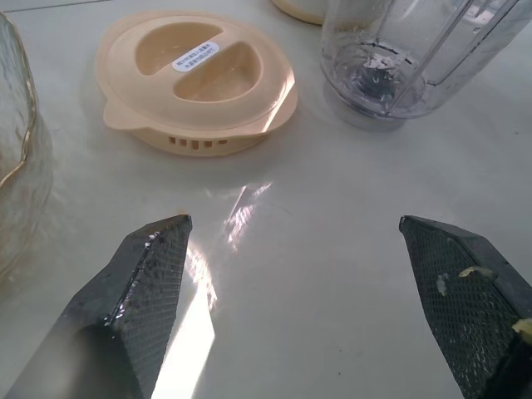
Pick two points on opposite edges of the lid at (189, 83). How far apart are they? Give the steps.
Actual span: about 12.8 cm
Endpoints: (99, 83), (293, 83)
Apparent span = 293 - 99 = 194 px
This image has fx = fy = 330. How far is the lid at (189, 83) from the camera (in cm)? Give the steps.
Distance = focal length * actual span / apparent span = 330 * 12.8 / 194 = 21.8 cm
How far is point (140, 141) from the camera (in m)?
0.210
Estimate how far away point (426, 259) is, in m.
0.087
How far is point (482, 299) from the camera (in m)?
0.064
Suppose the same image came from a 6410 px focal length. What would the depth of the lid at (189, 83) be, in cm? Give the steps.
Distance = focal length * actual span / apparent span = 6410 * 12.8 / 194 = 422.9 cm
